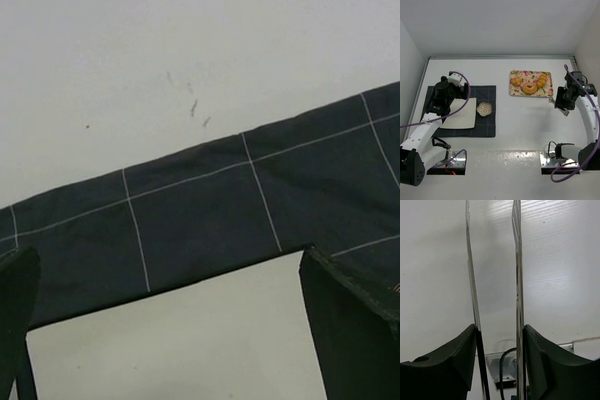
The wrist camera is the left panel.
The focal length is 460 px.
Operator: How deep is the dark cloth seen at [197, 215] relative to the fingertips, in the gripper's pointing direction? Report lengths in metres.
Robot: 0.134 metres.
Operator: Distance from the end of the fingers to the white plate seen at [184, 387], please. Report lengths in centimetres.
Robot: approx 18.7 centimetres
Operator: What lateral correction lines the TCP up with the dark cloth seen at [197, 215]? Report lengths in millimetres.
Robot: Just about 15 millimetres right.
